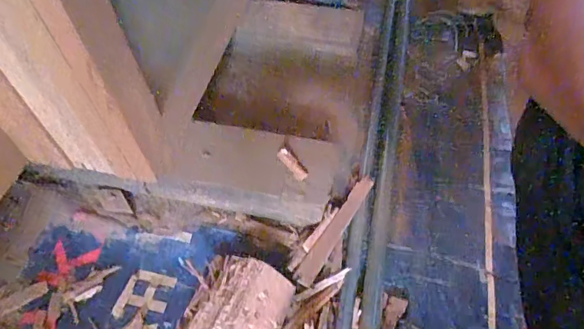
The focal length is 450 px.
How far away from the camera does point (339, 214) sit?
2.160ft

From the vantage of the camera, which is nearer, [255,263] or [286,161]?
[255,263]

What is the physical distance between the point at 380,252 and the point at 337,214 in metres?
0.08

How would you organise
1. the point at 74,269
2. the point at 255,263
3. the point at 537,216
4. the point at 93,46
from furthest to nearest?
the point at 74,269, the point at 255,263, the point at 93,46, the point at 537,216

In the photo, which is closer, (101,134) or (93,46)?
(93,46)

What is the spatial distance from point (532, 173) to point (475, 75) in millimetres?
220

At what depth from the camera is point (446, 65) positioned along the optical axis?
0.63m

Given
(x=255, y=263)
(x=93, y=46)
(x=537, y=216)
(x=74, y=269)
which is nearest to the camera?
(x=537, y=216)

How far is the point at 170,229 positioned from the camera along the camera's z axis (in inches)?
26.80

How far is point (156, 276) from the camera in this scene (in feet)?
2.13

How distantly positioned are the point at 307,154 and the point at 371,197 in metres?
0.12

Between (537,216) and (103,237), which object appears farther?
(103,237)

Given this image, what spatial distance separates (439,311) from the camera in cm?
59.6

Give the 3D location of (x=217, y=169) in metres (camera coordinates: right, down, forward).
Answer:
(-0.110, 0.007, 0.664)

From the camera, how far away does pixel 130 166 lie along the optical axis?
2.130 feet

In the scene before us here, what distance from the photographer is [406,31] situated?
1.923 ft

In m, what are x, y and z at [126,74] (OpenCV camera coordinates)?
(-0.213, -0.116, 0.581)

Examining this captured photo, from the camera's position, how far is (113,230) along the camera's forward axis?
2.243ft

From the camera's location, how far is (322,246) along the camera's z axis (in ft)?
2.09

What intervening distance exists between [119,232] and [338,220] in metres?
0.33

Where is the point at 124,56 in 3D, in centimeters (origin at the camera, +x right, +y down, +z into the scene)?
(-21.1, -13.6, 56.8)

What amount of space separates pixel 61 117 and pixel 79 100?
38 mm

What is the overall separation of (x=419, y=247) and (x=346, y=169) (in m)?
0.16
